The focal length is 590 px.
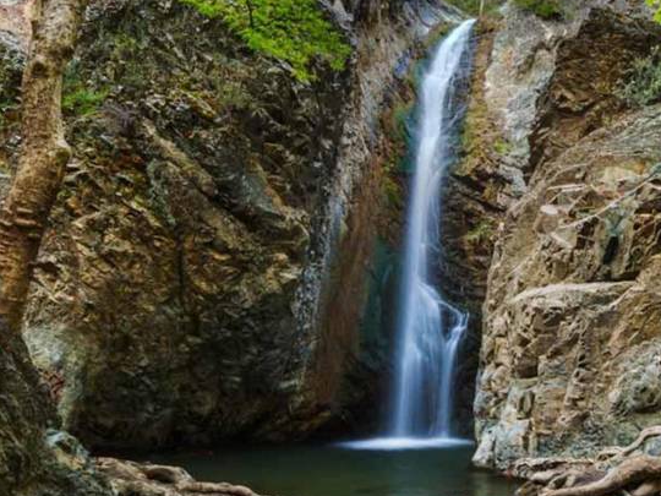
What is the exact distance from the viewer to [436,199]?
20121 mm

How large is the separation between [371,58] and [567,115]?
24.2 ft

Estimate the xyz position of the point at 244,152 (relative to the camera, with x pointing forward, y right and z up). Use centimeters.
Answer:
(1325, -182, 205)

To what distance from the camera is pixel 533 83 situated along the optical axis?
22393mm

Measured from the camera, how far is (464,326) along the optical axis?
17.9m

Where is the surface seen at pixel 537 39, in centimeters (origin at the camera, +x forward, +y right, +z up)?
(2426, 867, 859)

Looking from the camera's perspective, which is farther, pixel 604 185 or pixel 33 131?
pixel 604 185

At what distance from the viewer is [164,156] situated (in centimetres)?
1232

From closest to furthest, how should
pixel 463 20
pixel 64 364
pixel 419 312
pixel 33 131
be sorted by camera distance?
pixel 33 131 < pixel 64 364 < pixel 419 312 < pixel 463 20

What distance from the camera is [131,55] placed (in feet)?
41.5

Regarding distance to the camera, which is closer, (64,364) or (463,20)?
(64,364)

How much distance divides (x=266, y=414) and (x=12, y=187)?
10.6m

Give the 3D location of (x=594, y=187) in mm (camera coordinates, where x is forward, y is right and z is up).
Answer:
(11865, 5505, 1240)

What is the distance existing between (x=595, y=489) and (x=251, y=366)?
8.61 metres

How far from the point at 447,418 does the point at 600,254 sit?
8.02m

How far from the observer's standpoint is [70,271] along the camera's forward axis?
36.6 ft

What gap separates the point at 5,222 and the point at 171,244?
7646mm

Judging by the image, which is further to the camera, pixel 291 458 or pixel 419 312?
pixel 419 312

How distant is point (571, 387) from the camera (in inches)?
381

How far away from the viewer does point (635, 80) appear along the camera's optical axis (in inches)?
536

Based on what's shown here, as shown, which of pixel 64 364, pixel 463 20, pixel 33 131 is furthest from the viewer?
pixel 463 20

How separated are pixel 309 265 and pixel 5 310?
9802 millimetres

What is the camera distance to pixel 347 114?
16123 millimetres
